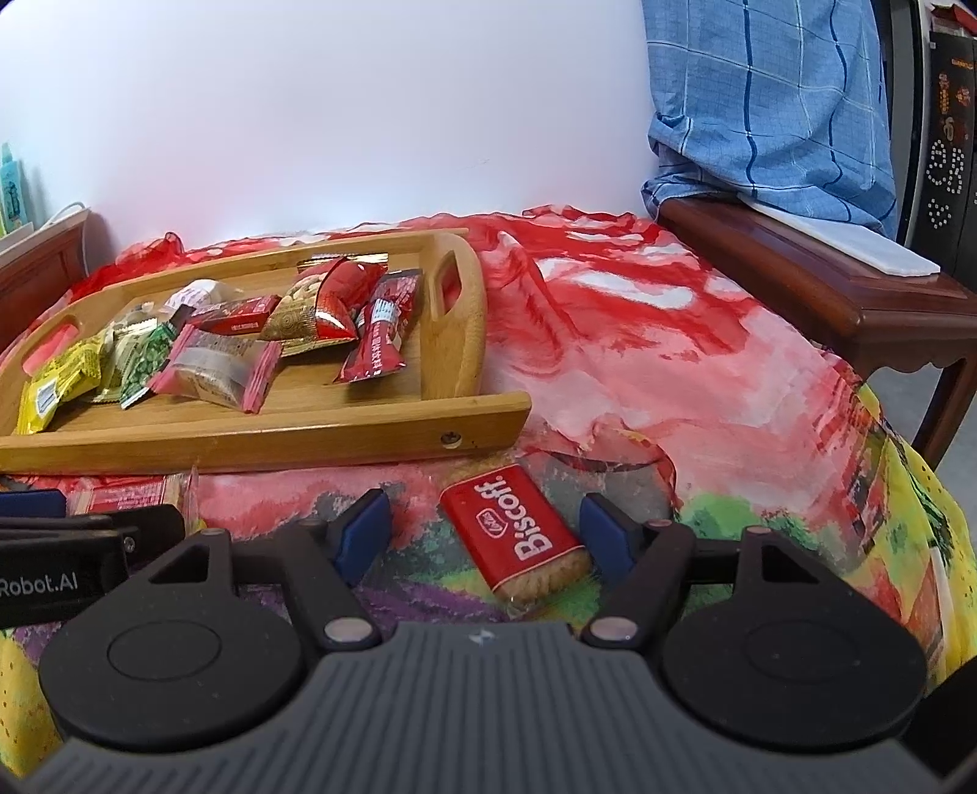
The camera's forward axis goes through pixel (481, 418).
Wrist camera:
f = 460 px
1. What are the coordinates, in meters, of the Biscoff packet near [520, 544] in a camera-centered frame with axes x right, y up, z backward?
[0.012, -0.051, -0.144]
